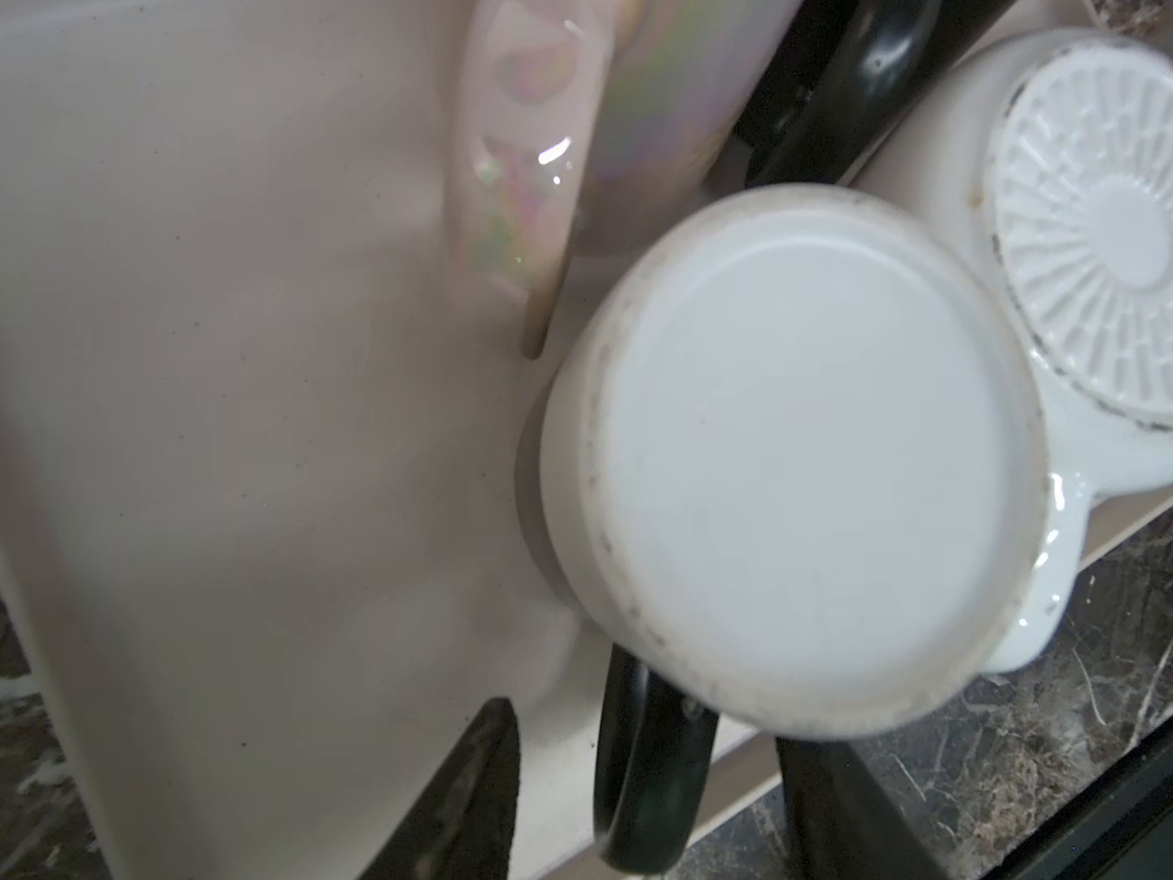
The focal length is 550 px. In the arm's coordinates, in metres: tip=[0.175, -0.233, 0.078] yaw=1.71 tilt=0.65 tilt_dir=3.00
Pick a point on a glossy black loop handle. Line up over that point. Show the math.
Glossy black loop handle: at (641, 786)
Going straight down, the gripper lands at: (638, 726)
Error right in the picture: about 0.000 m
Error up in the picture: about -0.011 m
Picture right, in the arm's axes = (cos(yaw), sin(yaw)) = (cos(1.71), sin(1.71)) = (-0.139, 0.990)
Picture up, in the arm's axes = (-sin(yaw), cos(yaw)) = (-0.990, -0.139)
Move = error right * picture right + error up * picture up = 0.000 * (-0.139, 0.990) + (-0.011) * (-0.990, -0.139) = (0.011, 0.002) m
New position = tip + move = (0.175, -0.233) + (0.011, 0.002) = (0.186, -0.231) m
Length of the move = sqrt(0.011^2 + 0.002^2) = 0.011 m
Lined up before the move (within 0.02 m)? 0.011 < 0.02, so yes
